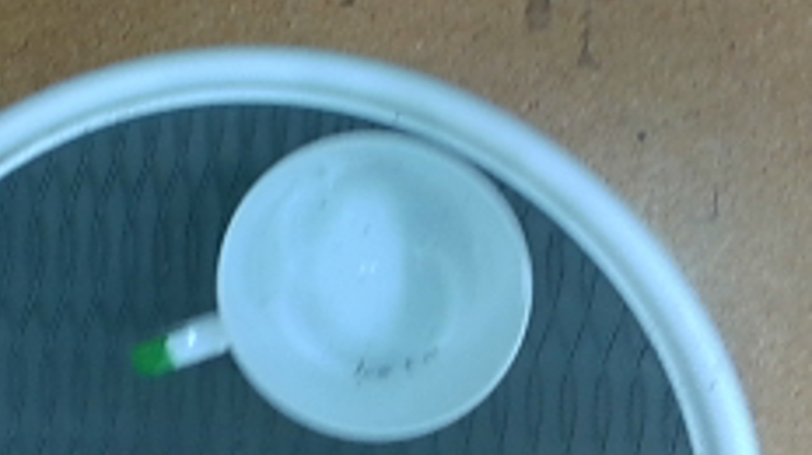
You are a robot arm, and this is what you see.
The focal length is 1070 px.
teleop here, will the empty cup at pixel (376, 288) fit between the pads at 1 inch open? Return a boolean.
false

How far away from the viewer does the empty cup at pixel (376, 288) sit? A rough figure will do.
32 centimetres

